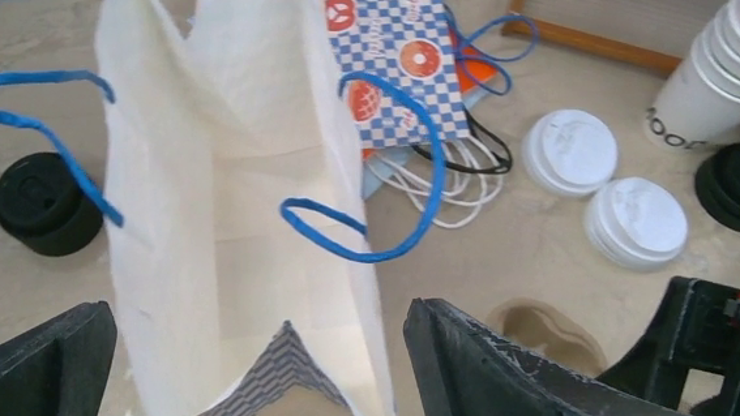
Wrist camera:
Operator: Would a gripper nudging the white lid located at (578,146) straight to the image's vertical midline push it left or right? Return JSON.
Robot: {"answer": "left"}
Operator: Is there more horizontal room between the white lid and the left edge of the photo than between it and the right edge? Return JSON.
Robot: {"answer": "yes"}
